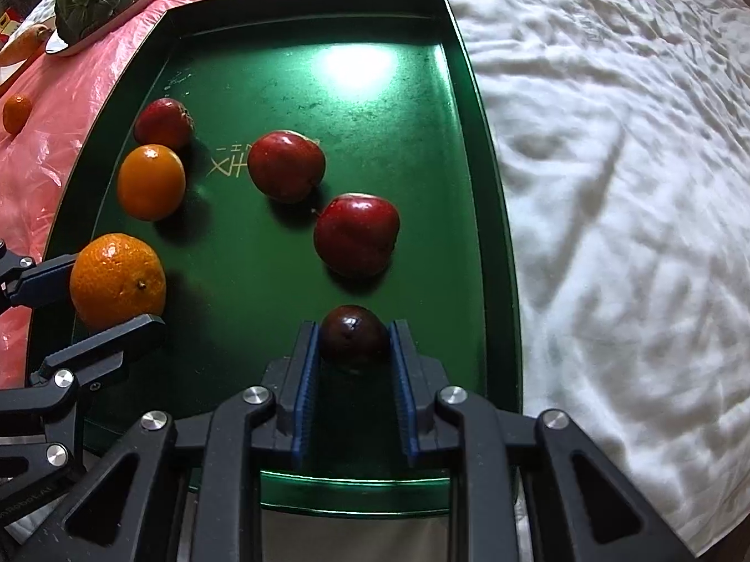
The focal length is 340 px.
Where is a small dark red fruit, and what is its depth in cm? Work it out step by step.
Position in the image: (354, 331)
Endpoints: (353, 304), (355, 362)
Span in the image = sqrt((355 - 353)^2 + (362 - 304)^2) = 58 px
True span: about 2.1 cm
Distance = focal length * true span / span in the image = 340 * 2.1 / 58 = 12.3 cm
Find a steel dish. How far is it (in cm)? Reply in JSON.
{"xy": [107, 27], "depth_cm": 23.8}
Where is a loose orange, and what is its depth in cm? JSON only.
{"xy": [151, 181], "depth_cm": 13.6}
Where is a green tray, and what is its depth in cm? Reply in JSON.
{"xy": [485, 130], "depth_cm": 13.5}
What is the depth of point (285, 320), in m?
0.14
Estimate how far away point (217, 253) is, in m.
0.15
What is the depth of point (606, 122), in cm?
16.5
